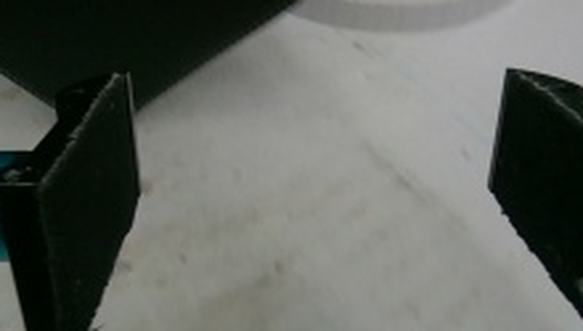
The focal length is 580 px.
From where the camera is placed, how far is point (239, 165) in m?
0.21

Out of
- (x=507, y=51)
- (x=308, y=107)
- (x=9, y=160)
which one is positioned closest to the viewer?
(x=9, y=160)

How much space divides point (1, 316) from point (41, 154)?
0.11 meters

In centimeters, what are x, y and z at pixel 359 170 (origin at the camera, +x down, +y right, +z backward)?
(0.2, 2.4, -20.7)

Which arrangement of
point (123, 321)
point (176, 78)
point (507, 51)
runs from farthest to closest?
point (507, 51) → point (176, 78) → point (123, 321)

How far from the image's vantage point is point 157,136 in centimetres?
21.5

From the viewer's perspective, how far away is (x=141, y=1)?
0.18 metres

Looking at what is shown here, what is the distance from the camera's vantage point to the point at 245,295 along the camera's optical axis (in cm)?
17.7

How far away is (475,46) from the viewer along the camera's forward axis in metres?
0.25

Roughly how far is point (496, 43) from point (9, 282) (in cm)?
21.4

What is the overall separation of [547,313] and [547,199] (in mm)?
101

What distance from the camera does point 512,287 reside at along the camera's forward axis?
0.594 feet

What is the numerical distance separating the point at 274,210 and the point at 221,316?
0.04 metres

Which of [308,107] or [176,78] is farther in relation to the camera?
[308,107]

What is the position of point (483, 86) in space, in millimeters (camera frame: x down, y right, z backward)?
(-33, 78, -237)

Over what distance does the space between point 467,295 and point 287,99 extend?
10.0cm

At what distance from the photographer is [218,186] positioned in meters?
0.20

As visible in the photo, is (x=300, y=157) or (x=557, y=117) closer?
(x=557, y=117)

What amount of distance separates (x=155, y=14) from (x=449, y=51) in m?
0.13

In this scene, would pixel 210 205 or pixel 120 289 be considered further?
pixel 210 205

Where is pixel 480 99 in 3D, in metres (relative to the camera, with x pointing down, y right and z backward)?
(-0.027, 0.076, -0.232)

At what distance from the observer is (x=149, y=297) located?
0.573ft

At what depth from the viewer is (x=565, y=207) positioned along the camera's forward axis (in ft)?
0.28
